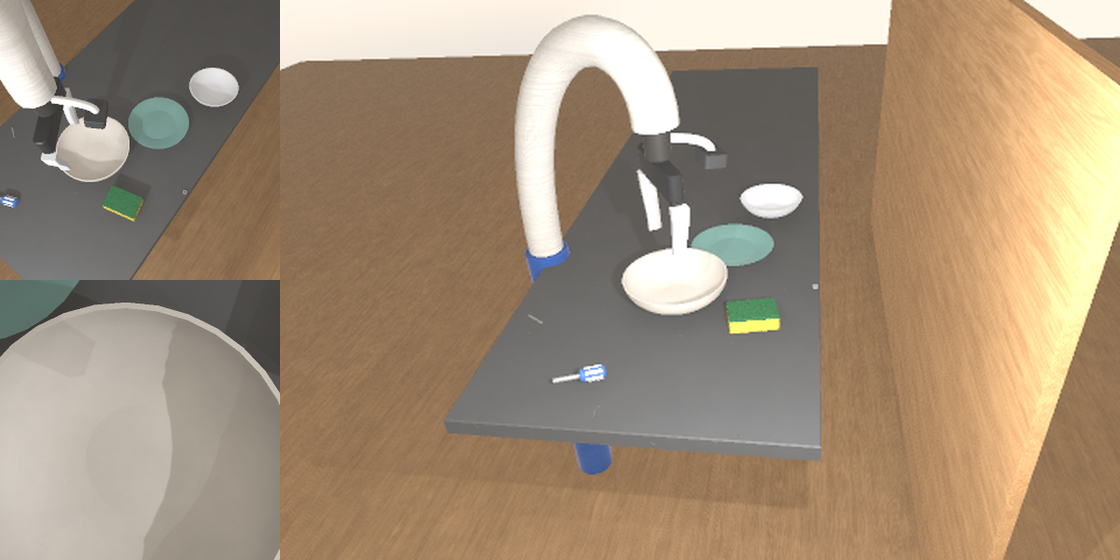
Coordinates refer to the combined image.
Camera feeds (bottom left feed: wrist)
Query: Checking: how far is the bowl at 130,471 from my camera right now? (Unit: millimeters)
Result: about 279mm
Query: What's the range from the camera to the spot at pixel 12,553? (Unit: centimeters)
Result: about 26.3cm
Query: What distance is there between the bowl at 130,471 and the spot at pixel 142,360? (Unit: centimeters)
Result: about 7.5cm
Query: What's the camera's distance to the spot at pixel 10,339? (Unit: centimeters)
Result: about 28.7cm
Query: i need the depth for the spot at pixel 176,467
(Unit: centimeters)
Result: about 27.3cm
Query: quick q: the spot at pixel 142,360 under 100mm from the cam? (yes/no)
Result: no
